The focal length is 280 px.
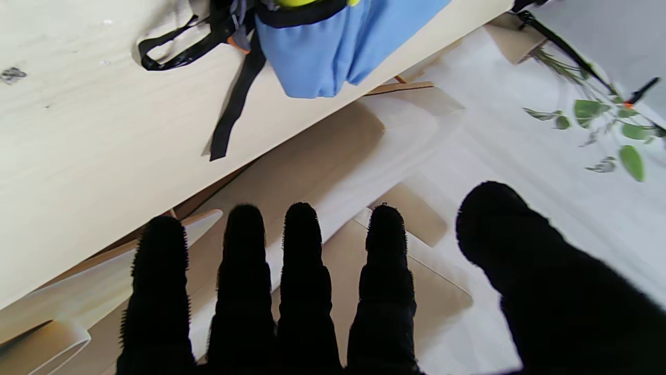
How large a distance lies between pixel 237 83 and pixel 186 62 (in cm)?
7.6

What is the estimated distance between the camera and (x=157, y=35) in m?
0.186

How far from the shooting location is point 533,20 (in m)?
0.819

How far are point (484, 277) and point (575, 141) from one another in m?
0.506

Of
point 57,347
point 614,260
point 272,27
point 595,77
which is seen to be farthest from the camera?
point 595,77

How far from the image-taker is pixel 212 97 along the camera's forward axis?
270 mm

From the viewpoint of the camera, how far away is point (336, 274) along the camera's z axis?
1.433 feet

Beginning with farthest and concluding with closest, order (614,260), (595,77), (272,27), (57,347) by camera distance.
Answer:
(595,77), (614,260), (57,347), (272,27)

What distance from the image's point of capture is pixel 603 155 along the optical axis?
679 mm

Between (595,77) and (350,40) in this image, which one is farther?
(595,77)

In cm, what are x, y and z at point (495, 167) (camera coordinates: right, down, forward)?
(36.1, -4.0, 58.7)

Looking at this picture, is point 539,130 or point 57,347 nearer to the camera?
point 57,347

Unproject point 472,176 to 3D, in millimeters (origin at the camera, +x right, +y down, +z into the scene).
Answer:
(299, -21, 558)

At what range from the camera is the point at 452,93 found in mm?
701

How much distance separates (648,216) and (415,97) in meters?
0.567

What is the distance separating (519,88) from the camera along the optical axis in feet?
2.451

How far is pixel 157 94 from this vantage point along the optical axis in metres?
0.224

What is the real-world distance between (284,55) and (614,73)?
1035mm

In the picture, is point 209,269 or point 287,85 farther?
point 209,269

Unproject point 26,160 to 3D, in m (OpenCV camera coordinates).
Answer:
(-0.204, -0.019, 0.193)

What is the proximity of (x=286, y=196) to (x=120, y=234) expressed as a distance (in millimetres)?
230

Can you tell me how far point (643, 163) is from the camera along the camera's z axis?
687mm

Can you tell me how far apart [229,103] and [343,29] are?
0.148 metres
